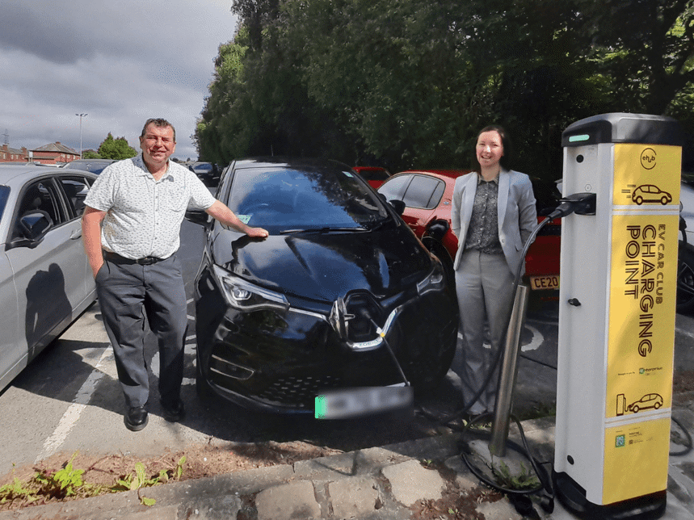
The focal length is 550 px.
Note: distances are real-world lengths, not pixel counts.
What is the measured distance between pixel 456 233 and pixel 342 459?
58.2 inches

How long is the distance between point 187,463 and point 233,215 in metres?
1.49

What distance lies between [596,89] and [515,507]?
520 inches

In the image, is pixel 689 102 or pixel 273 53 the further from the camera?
pixel 273 53

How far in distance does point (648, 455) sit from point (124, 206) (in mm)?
2887

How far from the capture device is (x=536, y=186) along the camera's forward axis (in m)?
5.17

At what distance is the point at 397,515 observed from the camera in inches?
92.8

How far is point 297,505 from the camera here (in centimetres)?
238

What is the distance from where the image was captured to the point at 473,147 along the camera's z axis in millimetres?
3310

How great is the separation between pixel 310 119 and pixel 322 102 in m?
7.70

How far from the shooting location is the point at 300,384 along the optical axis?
2.90 metres

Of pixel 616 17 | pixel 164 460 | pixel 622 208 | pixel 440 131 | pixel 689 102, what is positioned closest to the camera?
pixel 622 208

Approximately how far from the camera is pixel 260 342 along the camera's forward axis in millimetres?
2928

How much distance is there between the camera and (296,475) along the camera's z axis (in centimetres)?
262

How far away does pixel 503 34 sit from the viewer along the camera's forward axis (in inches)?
493

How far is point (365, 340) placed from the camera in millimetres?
2901

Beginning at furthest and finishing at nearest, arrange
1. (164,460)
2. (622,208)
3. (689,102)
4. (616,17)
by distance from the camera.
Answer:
(689,102), (616,17), (164,460), (622,208)

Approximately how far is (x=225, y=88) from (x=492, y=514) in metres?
45.1

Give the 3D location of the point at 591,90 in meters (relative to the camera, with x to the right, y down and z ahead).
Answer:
(5.99, -4.16, 13.38)

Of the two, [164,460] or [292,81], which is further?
[292,81]

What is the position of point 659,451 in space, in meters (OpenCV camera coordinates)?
(1.35, 0.83, 2.36)

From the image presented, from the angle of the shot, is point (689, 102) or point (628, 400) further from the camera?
point (689, 102)

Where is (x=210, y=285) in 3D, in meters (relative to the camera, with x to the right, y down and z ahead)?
(-0.80, 0.15, 3.22)
